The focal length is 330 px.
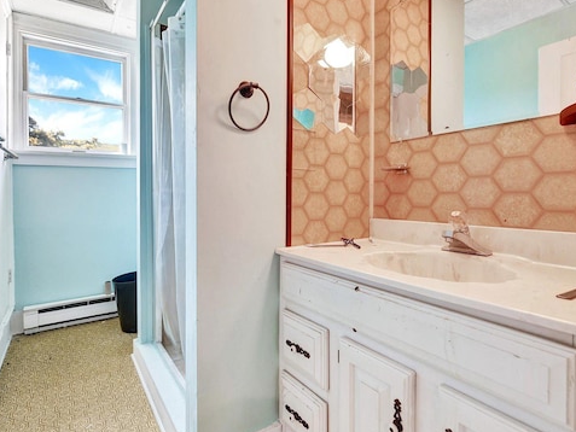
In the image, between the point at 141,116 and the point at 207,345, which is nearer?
the point at 207,345

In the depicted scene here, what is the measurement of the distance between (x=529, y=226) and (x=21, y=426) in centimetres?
218

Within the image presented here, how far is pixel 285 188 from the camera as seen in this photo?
1.30 m

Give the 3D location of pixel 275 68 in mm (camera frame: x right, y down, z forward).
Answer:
(-45, -574, 1262)

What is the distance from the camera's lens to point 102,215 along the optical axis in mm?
2692

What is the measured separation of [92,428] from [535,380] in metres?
1.68

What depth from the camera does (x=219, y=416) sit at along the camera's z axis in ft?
3.91

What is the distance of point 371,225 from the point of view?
156 cm

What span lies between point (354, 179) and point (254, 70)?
0.64 metres

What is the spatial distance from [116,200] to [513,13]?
281 centimetres

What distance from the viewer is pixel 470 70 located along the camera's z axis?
1.22 metres

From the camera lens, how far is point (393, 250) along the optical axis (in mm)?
1261

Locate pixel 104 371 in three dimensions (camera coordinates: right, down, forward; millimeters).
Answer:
(-1059, 895, 1919)

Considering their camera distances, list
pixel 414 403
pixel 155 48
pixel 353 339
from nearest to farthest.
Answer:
pixel 414 403 → pixel 353 339 → pixel 155 48

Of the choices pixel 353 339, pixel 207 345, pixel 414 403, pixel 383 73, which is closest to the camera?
pixel 414 403

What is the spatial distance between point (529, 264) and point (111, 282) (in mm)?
2805

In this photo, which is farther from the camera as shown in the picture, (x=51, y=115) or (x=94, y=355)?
(x=51, y=115)

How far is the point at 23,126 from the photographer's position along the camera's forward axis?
248 cm

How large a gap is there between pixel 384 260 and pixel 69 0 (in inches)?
106

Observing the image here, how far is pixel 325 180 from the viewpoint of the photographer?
1410 millimetres

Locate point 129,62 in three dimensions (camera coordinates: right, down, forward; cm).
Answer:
(-138, -135, 286)

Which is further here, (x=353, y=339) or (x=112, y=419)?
(x=112, y=419)

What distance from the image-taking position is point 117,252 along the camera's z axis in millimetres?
2756
